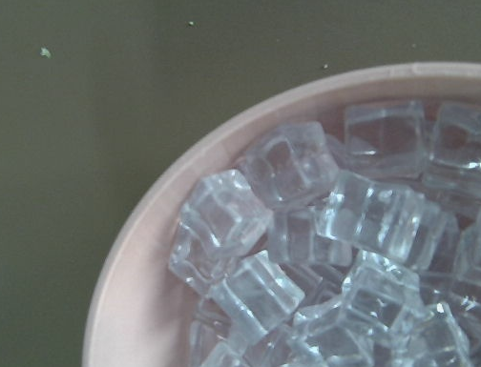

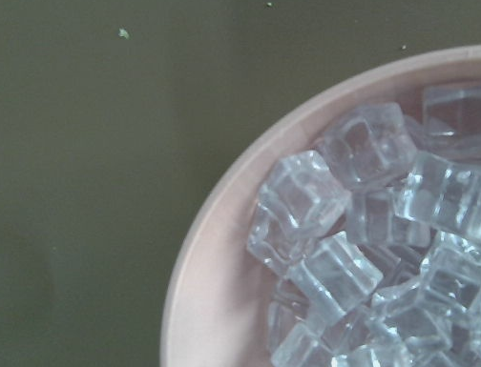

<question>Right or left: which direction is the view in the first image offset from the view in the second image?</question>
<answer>right</answer>
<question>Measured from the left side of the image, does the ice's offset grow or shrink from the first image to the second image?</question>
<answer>grow</answer>
